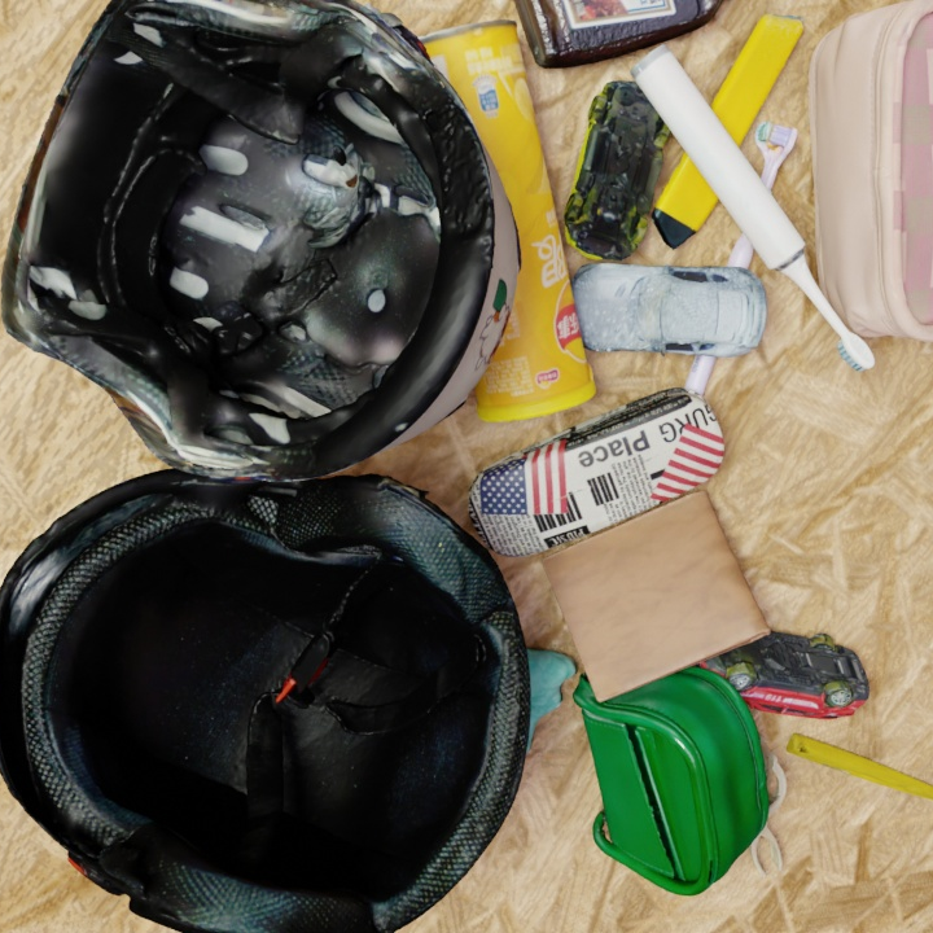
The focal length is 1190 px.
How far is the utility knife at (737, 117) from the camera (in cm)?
71.0
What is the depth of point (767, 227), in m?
0.676
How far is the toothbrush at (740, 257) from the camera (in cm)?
72.9
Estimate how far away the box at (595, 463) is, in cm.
73.2
